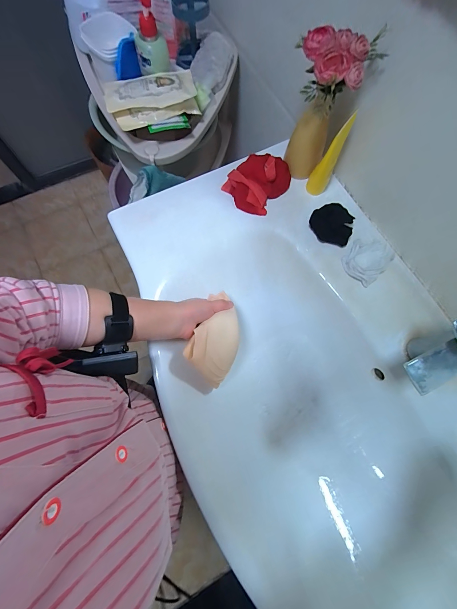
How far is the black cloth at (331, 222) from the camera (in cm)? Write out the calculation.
Edges: (308, 222), (353, 222)
Actual size ≈ 8.5 cm
Size in the image = 353 − 308 = 45 px
Focal length ≈ 280 px
Depth = focal length × actual size ÷ size in the image = 280 × 8.5 ÷ 45 = 52.9 cm
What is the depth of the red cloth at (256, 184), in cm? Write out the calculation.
Edges: (281, 157), (236, 208)
Actual size ≈ 13.0 cm
Size in the image = √((281 − 236)² + (208 − 157)²) = 68 px
Depth = focal length × actual size ÷ size in the image = 280 × 13.0 ÷ 68 = 53.5 cm
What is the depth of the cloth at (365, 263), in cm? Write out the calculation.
Edges: (381, 241), (353, 278)
Actual size ≈ 8.6 cm
Size in the image = √((381 − 353)² + (278 − 241)²) = 46 px
Depth = focal length × actual size ÷ size in the image = 280 × 8.6 ÷ 46 = 52.3 cm
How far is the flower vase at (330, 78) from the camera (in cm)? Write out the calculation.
Edges: (384, 26), (291, 176)
Actual size ≈ 29.5 cm
Size in the image = √((384 − 291)² + (176 − 26)²) = 176 px
Depth = focal length × actual size ÷ size in the image = 280 × 29.5 ÷ 176 = 46.9 cm
